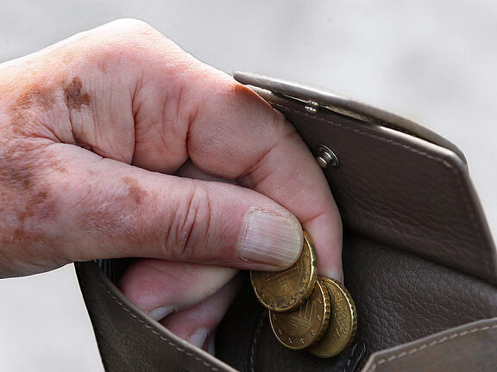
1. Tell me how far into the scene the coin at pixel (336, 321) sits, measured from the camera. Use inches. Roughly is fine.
Somewhere near 12 in.
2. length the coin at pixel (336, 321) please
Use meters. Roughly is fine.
Maybe 0.02 m.
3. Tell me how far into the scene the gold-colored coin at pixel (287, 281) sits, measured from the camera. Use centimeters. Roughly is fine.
It's roughly 31 cm from the lens.
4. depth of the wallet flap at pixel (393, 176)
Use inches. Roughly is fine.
I'd say 11 in.
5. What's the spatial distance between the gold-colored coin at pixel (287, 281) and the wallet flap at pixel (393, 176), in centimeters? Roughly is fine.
Around 4 cm.
